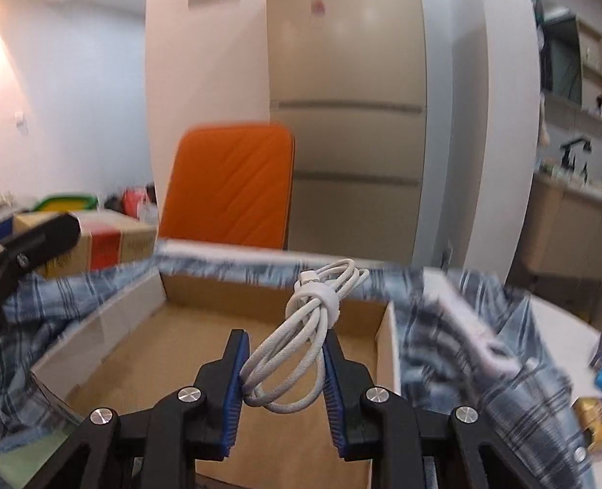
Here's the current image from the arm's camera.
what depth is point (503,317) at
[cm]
26.3
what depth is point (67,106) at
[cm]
189.5
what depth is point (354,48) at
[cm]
79.6
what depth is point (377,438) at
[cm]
6.3
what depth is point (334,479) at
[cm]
13.7
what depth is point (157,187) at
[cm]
171.9
